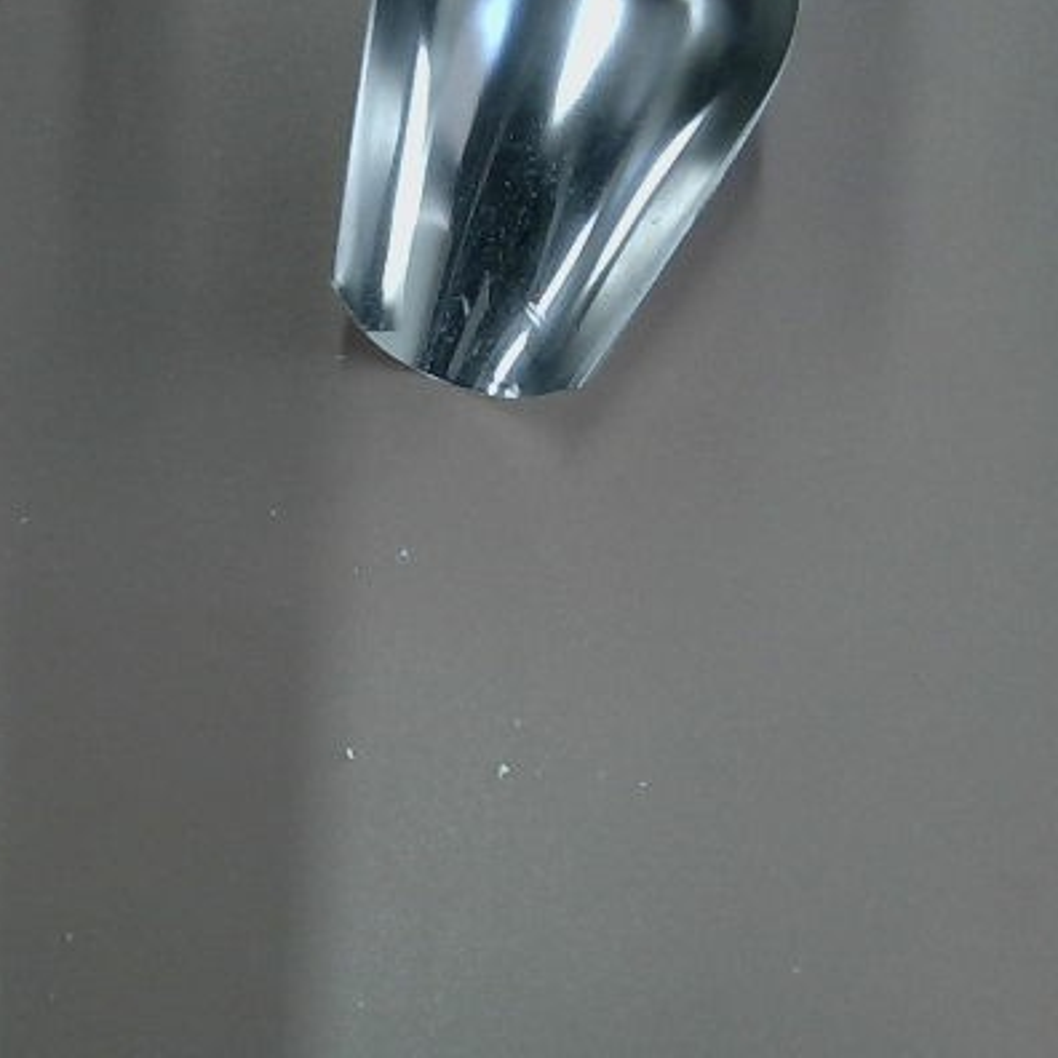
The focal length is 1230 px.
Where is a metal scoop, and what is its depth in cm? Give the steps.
Location: (583, 28)
Endpoints: (368, 43), (753, 120)
Span in the image = √((753 − 368)² + (120 − 43)²) = 393 px
Physical span ≈ 9.4 cm
Distance = focal length × physical span ÷ span in the image = 1230 × 9.4 ÷ 393 = 29.4 cm
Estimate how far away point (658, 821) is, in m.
0.326
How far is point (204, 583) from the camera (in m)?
0.329
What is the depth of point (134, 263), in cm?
32.7
